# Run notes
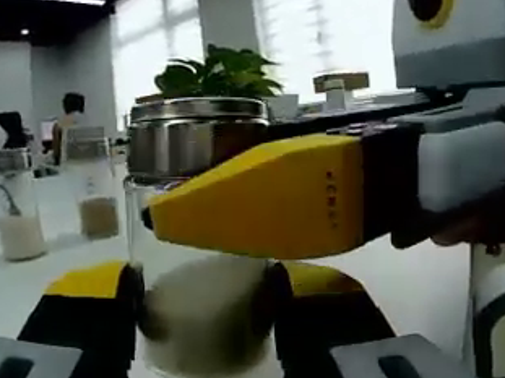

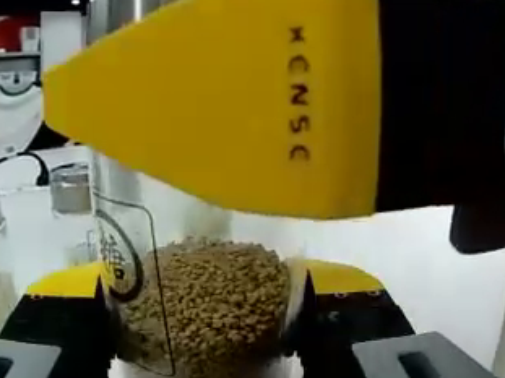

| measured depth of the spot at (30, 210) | 1.2 feet |
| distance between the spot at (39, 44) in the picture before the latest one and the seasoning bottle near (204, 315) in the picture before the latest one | 18.5 feet |
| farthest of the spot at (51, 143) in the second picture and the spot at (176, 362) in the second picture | the spot at (51, 143) in the second picture |
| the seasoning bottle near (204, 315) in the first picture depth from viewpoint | 0.3 feet |
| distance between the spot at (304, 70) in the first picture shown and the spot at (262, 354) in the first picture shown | 8.6 feet |
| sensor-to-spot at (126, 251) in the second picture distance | 0.2 feet |
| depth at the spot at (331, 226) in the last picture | 1.0 feet |
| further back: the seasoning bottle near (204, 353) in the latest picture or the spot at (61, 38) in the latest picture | the spot at (61, 38) in the latest picture |
